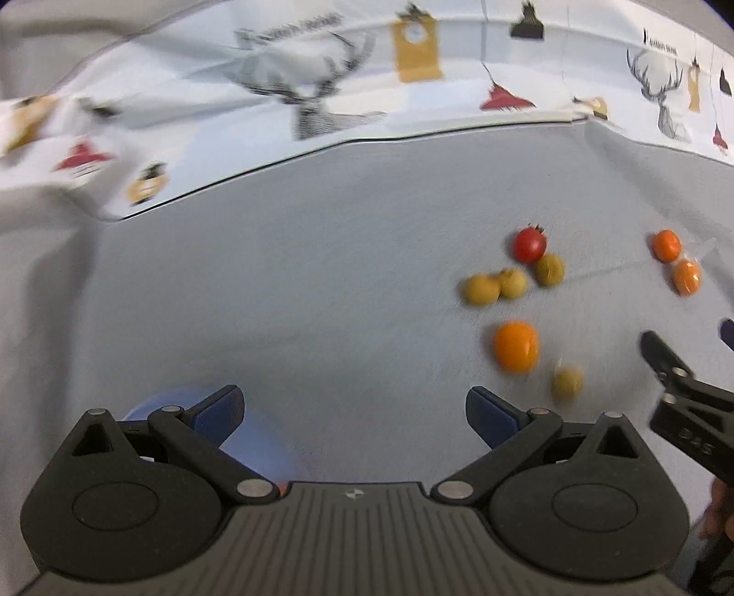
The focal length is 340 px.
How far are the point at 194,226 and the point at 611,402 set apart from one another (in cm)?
43.0

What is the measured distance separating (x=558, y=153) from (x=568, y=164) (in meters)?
0.02

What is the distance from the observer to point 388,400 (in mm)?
243

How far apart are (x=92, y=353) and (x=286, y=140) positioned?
1.053ft

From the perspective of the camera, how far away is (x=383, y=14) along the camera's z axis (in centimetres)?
29.9

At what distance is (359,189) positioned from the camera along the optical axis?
319 mm

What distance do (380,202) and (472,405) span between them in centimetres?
22.9

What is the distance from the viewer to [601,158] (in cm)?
30.9

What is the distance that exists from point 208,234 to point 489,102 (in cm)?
36.7

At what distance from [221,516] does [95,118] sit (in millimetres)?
487

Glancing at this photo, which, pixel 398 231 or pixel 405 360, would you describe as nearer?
pixel 405 360

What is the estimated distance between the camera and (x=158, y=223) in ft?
1.09

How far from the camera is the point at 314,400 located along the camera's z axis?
0.25 m

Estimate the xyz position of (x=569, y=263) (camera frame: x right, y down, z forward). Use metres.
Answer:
(0.196, -0.040, 0.270)

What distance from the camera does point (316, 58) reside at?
1.118ft

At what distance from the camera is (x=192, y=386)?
0.840ft

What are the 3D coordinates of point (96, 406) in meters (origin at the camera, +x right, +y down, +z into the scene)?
(-0.250, 0.096, 0.245)

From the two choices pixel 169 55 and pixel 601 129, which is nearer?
pixel 169 55

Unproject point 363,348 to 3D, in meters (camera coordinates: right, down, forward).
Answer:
(0.004, 0.032, 0.260)

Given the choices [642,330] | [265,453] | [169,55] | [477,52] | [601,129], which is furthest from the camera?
[477,52]

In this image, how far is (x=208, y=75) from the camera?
1.068ft

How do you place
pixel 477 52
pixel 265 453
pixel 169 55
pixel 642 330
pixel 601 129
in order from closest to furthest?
pixel 265 453
pixel 642 330
pixel 169 55
pixel 601 129
pixel 477 52

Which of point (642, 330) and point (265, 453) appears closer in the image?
point (265, 453)
